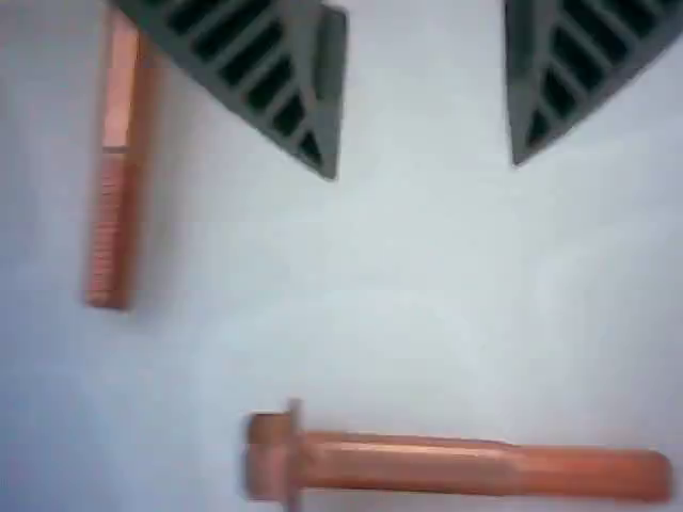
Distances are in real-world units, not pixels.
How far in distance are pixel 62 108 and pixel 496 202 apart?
175 millimetres

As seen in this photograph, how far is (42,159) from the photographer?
0.636ft

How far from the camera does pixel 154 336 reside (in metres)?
0.215

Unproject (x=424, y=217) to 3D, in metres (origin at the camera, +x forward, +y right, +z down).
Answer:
(0.200, 0.039, -0.013)

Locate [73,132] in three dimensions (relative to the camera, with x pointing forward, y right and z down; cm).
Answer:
(19.1, -10.1, -4.6)

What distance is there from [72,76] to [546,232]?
197mm

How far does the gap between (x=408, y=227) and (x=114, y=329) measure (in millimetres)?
135

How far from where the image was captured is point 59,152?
0.193 metres

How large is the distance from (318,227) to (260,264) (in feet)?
0.097

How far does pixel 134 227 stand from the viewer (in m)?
0.201

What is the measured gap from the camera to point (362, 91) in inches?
7.32

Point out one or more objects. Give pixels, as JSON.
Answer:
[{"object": "bolt", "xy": [459, 469]}]

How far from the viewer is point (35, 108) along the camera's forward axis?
7.43 inches

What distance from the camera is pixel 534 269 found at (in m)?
0.206

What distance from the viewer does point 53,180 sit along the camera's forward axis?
196 mm
